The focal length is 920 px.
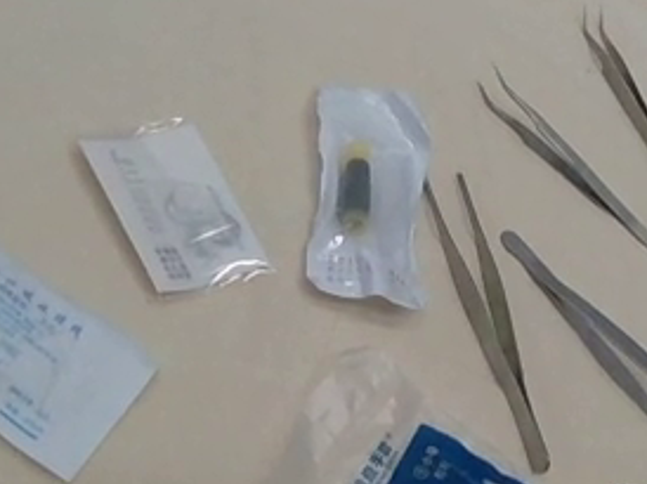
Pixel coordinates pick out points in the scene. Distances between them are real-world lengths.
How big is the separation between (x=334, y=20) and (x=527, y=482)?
230mm

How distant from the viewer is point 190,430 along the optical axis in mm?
287

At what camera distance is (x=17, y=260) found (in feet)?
0.98

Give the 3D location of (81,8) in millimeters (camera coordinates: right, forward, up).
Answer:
(-93, 376, 89)

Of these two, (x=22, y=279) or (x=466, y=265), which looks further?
(x=466, y=265)

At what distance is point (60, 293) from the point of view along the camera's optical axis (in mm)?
294

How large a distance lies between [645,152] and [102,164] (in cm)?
28.3

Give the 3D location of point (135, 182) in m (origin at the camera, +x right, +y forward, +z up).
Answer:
(-0.066, 0.336, 0.020)

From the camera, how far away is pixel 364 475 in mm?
298

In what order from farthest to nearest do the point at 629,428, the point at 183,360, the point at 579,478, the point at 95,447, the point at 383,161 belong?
the point at 383,161, the point at 629,428, the point at 579,478, the point at 183,360, the point at 95,447

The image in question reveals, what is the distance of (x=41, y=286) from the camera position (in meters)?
0.29

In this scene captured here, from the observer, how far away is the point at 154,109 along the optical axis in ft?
1.18

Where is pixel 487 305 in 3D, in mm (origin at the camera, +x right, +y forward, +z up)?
(66, 368, -26)

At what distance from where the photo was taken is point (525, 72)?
47.2 cm

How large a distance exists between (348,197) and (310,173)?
0.060 feet

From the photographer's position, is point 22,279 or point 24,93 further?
point 24,93

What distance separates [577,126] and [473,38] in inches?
2.67

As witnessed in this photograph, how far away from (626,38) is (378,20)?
169 millimetres

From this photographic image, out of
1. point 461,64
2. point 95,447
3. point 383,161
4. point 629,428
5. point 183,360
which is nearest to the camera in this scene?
point 95,447

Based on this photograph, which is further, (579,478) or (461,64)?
(461,64)

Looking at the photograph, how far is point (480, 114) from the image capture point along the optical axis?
439 millimetres

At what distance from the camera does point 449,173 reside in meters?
0.41
